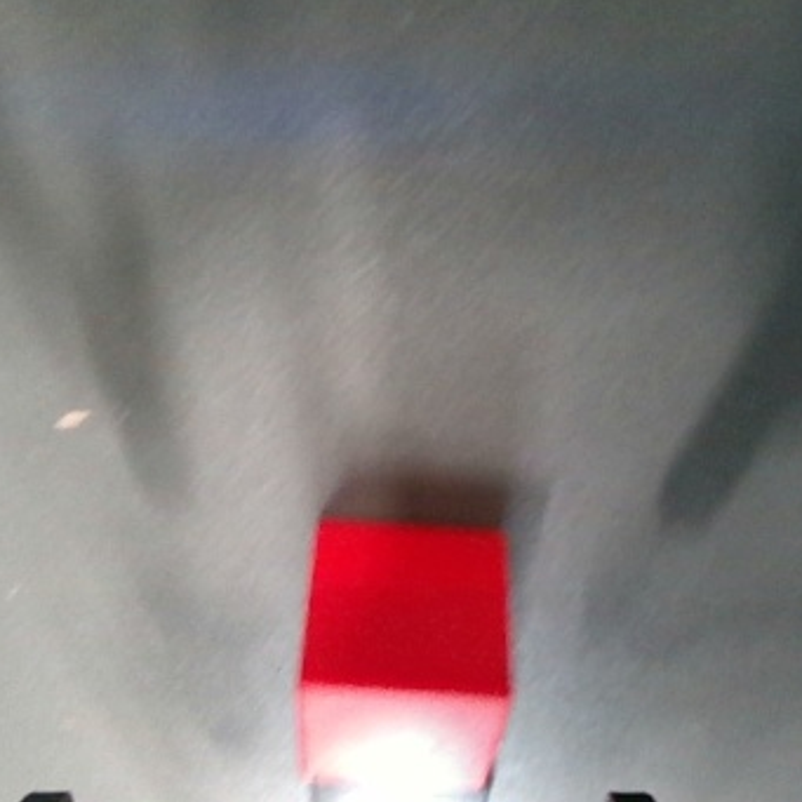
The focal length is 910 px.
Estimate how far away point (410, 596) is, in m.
0.154
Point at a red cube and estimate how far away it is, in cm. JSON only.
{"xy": [405, 685], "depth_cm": 14.0}
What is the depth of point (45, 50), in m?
0.103
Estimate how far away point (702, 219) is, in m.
0.116
